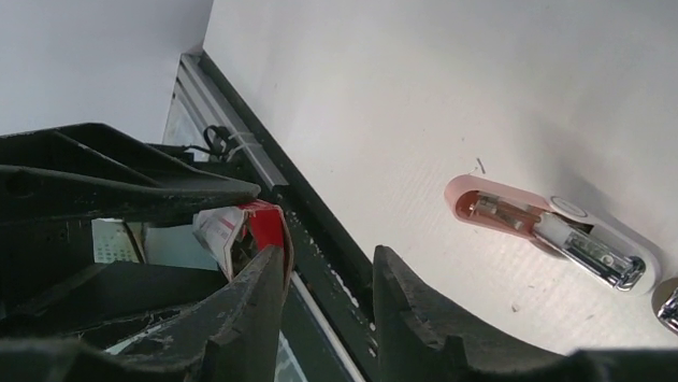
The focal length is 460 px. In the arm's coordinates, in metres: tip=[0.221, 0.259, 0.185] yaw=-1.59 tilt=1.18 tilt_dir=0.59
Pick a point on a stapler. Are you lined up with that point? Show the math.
Stapler: pixel (551, 231)
Spot straight below the gripper: (574, 227)
Error right in the picture ≈ -0.011 m
Error up in the picture ≈ -0.003 m
Picture right, in the arm's axes = (cos(yaw), sin(yaw)) = (cos(-1.59), sin(-1.59)) = (-0.019, -1.000)
Picture up, in the arm's axes = (-sin(yaw), cos(yaw)) = (1.000, -0.019)
Move = error right × picture right + error up × picture up = -0.011 × (-0.019, -1.000) + (-0.003) × (1.000, -0.019) = (-0.003, 0.011) m
Goal = tip + move = (0.221, 0.259) + (-0.003, 0.011) = (0.218, 0.270) m
Distance to move = √((-0.003)² + 0.011²) = 0.011 m
Lined up (within 0.02 m)? 0.011 < 0.02, so yes
